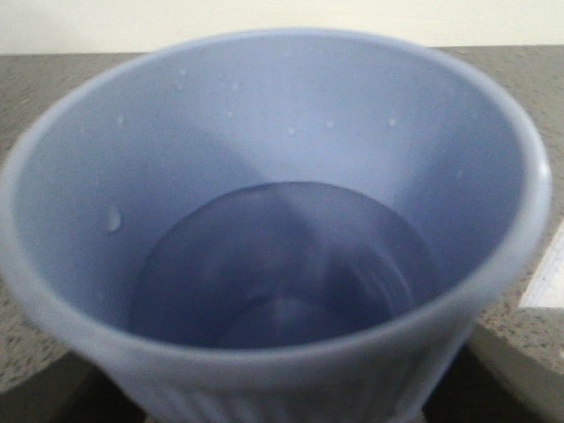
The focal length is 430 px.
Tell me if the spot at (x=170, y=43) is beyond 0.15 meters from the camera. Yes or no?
yes
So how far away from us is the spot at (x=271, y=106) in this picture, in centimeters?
11.2 centimeters
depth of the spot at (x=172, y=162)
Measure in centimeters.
10.8 centimeters
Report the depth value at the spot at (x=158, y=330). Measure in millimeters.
93 millimeters
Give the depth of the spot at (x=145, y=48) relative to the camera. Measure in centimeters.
36.0 centimeters
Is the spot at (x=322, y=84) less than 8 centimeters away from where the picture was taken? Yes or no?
no
